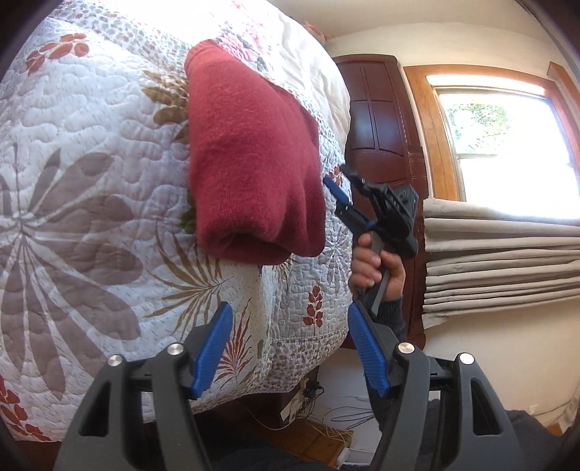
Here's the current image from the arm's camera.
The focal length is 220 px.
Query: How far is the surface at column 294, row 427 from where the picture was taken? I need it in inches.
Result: 40.9 in
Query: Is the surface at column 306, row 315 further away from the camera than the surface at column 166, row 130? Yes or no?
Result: yes
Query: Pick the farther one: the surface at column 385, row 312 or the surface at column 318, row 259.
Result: the surface at column 318, row 259
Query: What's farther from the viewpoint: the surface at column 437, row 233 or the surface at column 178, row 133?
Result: the surface at column 437, row 233
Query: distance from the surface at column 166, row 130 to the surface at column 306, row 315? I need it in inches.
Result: 17.5 in
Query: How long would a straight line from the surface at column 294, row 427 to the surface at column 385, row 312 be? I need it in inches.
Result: 47.8 in
